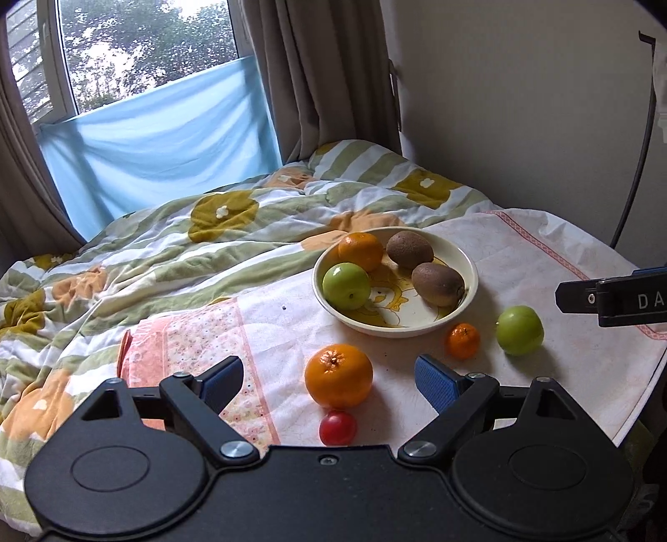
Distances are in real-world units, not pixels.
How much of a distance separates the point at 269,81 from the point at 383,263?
1.127 m

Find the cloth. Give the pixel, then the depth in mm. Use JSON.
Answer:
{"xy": [521, 257], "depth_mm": 405}

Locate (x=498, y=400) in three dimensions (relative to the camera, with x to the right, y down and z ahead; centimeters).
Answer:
(5.4, 3.6, 8.5)

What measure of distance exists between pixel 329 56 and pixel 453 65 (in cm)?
52.2

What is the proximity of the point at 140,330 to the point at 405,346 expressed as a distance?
381 mm

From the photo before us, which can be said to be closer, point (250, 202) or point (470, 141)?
point (250, 202)

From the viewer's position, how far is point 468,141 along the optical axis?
3.475 ft

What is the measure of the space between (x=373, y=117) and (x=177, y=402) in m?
1.609

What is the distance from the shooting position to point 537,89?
65.5 centimetres

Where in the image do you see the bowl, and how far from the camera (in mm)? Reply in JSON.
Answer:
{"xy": [470, 287], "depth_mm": 331}

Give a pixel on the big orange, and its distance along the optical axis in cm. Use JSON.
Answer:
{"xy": [339, 375], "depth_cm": 25.6}

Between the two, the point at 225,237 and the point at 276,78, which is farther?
the point at 276,78

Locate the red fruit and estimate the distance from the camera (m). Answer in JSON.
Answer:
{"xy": [337, 427], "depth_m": 0.241}

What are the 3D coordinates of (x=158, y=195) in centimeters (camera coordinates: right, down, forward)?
(-85.9, -47.0, 134.9)

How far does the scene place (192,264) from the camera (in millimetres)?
820

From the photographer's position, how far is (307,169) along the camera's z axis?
50.62 inches

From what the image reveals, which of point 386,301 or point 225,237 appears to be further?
point 225,237

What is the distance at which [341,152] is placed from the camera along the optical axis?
1185 millimetres

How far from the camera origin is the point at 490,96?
2.761 feet

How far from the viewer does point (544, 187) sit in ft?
2.682

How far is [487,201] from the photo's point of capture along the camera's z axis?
789mm
